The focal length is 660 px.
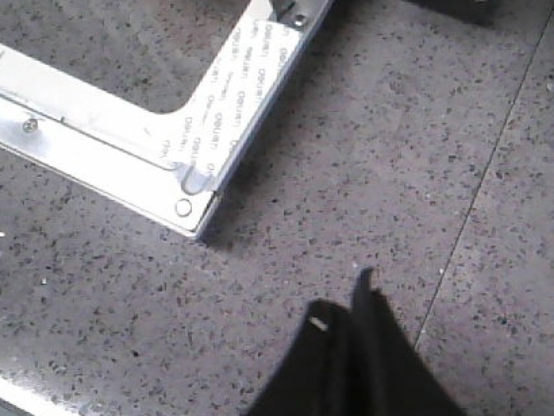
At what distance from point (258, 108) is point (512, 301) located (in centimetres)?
13.3

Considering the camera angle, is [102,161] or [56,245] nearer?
[102,161]

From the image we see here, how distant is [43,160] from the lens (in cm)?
27.4

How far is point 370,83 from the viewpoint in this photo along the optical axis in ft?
1.041

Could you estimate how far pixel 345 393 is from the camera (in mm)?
93

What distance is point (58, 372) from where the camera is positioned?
28.0 centimetres

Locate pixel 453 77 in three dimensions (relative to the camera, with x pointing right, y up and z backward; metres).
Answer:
(0.086, 0.063, -0.316)

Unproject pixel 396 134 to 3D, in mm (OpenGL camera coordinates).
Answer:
(56, 34, -307)

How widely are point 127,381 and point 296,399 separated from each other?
20.8cm

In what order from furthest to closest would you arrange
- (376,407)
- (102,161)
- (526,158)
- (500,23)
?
(500,23) → (526,158) → (102,161) → (376,407)

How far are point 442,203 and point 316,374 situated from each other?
218 mm

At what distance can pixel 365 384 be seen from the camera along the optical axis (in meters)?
0.088

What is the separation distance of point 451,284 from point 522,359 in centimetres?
4.0

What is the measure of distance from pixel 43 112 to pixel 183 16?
92 millimetres

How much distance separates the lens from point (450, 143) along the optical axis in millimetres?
303

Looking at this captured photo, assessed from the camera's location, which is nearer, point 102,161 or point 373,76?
point 102,161

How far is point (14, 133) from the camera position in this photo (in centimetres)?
27.9

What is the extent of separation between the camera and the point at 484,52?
32.0 cm

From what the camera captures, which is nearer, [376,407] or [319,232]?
[376,407]

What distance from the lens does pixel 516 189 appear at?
0.293 metres

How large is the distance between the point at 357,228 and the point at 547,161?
94 millimetres

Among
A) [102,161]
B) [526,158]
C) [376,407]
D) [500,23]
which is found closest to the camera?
[376,407]

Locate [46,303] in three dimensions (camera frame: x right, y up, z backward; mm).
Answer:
(-95, -39, -290)
